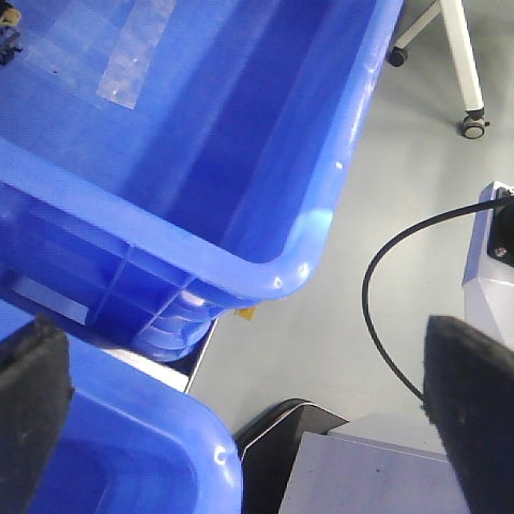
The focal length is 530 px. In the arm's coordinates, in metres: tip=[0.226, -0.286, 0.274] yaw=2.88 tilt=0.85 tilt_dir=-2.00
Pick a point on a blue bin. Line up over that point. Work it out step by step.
Blue bin: at (141, 176)
Spot straight below the gripper: (192, 427)
Gap right in the picture: about -0.027 m
Gap up in the picture: about 0.187 m
Picture right, in the arm's axes = (cos(yaw), sin(yaw)) = (cos(2.88), sin(2.88)) = (-0.966, 0.259)
Picture up, in the arm's axes = (-sin(yaw), cos(yaw)) = (-0.259, -0.966)
Move = gap right * picture right + gap up * picture up = -0.027 * (-0.966, 0.259) + 0.187 * (-0.259, -0.966) = (-0.022, -0.188) m
Goal = tip + move = (0.226, -0.286) + (-0.022, -0.188) = (0.204, -0.474) m
Distance to move = sqrt((-0.022)^2 + (-0.188)^2) = 0.189 m
Lined up before moving (within 0.02 m)? 0.189 >= 0.02, so no
